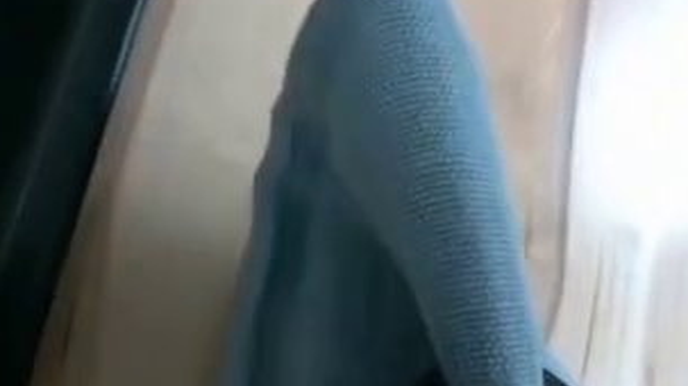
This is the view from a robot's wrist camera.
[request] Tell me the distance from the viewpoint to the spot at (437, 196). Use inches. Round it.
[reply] about 3 in
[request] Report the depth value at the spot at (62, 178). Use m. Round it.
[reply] about 0.13 m
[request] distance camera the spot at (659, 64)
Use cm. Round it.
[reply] about 20 cm
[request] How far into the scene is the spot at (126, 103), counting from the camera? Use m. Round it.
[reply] about 0.14 m
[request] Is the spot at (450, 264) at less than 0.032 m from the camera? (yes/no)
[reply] no
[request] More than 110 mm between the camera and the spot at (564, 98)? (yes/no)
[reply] yes
